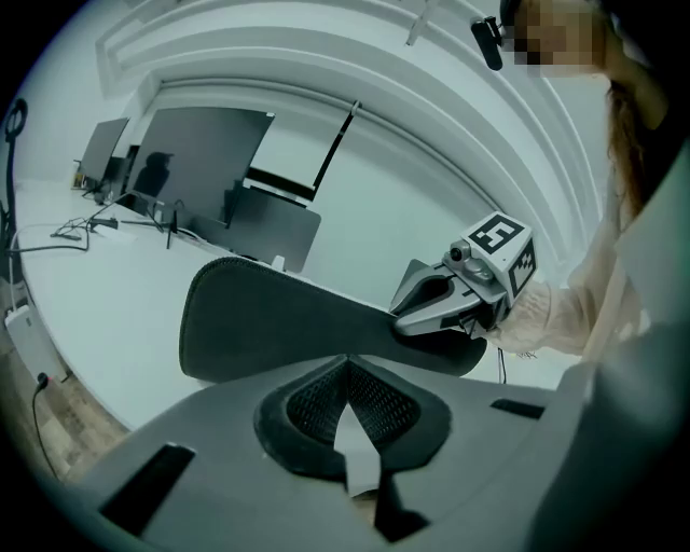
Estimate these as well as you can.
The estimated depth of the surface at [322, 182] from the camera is 80.2 centimetres.
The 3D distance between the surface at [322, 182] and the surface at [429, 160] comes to 71.1 centimetres.
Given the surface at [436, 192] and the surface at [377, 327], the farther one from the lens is the surface at [436, 192].
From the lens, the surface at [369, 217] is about 87.3 centimetres away.
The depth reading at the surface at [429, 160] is 85.8 centimetres.
